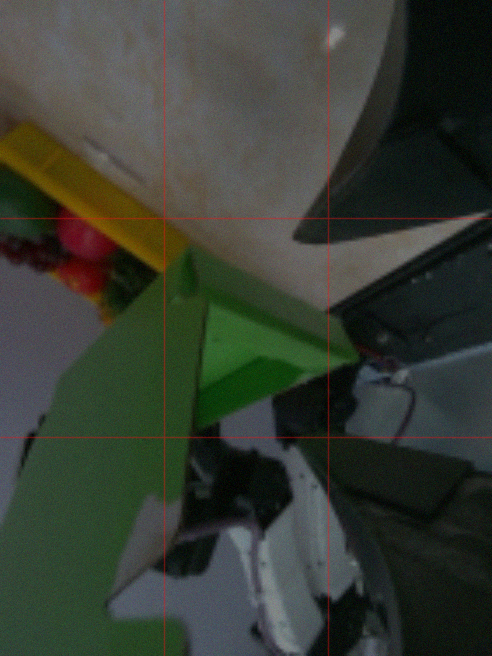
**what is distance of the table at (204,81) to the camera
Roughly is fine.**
312 millimeters.

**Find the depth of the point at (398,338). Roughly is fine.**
478 millimeters.

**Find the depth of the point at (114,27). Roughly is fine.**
305 millimeters.

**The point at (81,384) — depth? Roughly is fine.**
163 millimeters.

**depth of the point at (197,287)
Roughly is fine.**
123 millimeters.

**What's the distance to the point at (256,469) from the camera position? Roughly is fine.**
378 millimeters.

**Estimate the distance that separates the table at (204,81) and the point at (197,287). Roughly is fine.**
263 millimeters.

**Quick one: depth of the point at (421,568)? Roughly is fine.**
62 millimeters.

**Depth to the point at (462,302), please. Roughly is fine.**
392 millimeters.

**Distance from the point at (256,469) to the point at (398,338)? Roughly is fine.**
232 millimeters.

